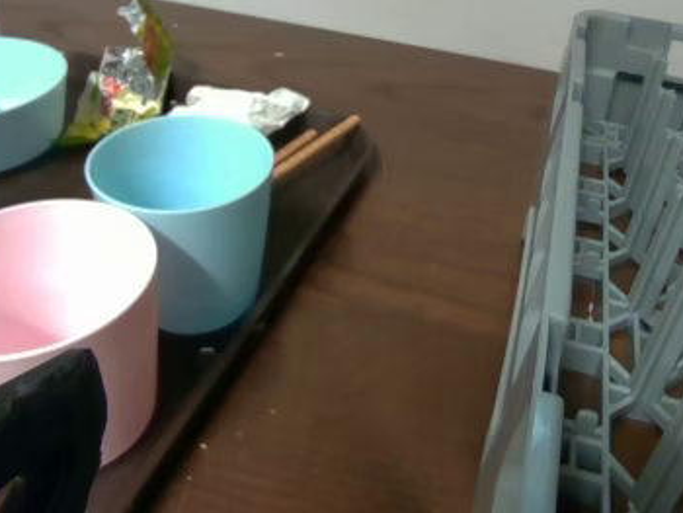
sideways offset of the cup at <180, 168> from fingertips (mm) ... left: 126
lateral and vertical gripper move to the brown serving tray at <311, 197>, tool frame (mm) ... left: 80, down: 107
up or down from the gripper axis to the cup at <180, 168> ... down
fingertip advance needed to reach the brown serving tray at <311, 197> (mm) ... 282
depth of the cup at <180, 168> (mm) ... 308
